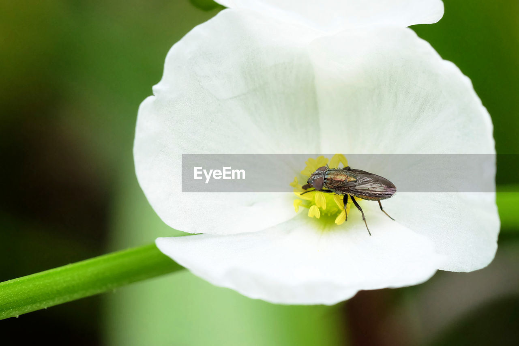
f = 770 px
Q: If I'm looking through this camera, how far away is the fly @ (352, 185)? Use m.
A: ~0.069 meters.
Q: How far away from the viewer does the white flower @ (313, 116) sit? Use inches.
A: ~2.8 inches.
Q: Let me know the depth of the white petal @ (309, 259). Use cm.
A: ~6.5 centimeters.
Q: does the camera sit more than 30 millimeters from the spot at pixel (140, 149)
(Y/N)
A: Y.
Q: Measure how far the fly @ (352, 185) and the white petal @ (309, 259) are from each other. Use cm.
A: ~0.8 centimeters.
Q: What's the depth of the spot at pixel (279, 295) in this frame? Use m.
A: ~0.056 meters.
